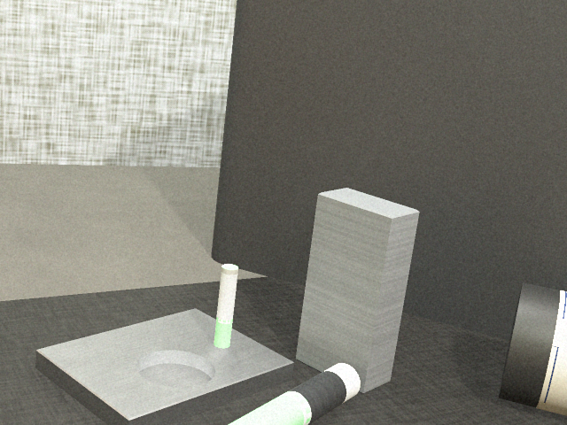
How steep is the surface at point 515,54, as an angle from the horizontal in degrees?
90°
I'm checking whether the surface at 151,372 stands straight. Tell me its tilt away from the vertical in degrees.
90°
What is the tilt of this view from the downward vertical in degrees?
74°
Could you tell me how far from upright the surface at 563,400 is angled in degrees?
27°
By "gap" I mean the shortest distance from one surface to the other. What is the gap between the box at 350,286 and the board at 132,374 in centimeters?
1.5 cm
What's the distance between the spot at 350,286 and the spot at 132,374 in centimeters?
9.6 cm
